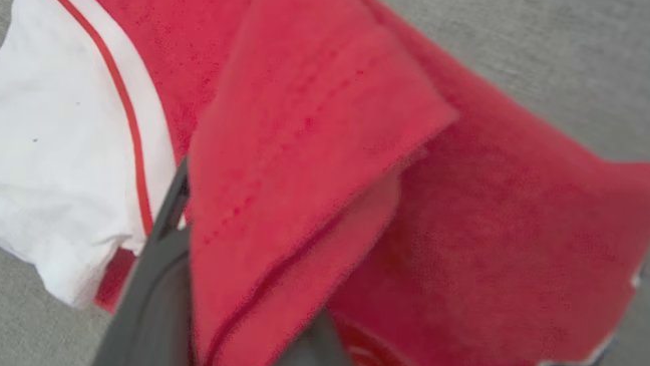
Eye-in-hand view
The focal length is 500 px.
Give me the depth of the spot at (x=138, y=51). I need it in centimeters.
About 18.7 centimeters.
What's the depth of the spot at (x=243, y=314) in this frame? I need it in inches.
About 2.7 inches.
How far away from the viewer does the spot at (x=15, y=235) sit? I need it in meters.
About 0.179 meters.
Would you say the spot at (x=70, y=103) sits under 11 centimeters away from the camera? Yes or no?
No.
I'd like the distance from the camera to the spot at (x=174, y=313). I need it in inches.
About 2.7 inches.
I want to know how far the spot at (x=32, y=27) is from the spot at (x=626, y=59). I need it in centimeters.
About 23.3 centimeters.
